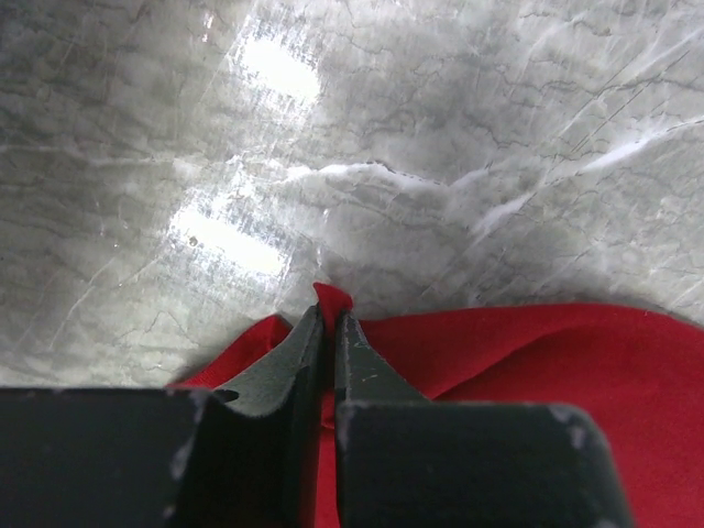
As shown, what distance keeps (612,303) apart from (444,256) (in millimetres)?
62

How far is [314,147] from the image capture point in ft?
0.436

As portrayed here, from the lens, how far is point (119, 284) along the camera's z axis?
0.152 meters

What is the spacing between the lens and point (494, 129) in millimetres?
130

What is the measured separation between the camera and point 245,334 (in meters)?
0.156

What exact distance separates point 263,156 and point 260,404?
0.086 meters

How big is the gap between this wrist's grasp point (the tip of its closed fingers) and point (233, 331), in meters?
0.038

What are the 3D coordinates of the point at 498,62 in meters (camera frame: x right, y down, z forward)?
(0.043, -0.059, 0.123)

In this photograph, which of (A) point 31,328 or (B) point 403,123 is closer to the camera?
(B) point 403,123

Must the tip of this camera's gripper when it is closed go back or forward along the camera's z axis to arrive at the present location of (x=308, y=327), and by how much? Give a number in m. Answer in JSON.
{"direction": "back", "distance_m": 0.028}

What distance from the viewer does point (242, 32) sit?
12.2 cm

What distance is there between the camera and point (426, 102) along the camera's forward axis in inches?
5.02

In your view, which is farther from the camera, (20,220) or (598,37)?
(20,220)

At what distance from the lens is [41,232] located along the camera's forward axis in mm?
145

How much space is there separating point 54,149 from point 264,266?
7.5cm

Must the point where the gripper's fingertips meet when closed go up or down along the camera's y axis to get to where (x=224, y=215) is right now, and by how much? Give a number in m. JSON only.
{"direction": "up", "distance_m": 0.035}

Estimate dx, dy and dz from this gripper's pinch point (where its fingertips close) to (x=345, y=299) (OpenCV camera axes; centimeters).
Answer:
(0.4, -0.6, 0.1)

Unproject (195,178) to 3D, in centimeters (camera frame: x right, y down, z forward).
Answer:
(-5.0, -2.8, 13.7)

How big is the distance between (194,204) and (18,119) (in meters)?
0.058

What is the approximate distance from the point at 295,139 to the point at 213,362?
0.284 feet

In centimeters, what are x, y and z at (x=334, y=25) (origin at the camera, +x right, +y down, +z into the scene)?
(-0.4, -6.8, 12.1)

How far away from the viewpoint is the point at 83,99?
0.424 feet

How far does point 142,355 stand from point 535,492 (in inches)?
6.41

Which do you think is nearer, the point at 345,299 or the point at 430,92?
the point at 430,92

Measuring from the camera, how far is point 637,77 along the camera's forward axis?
0.123 m
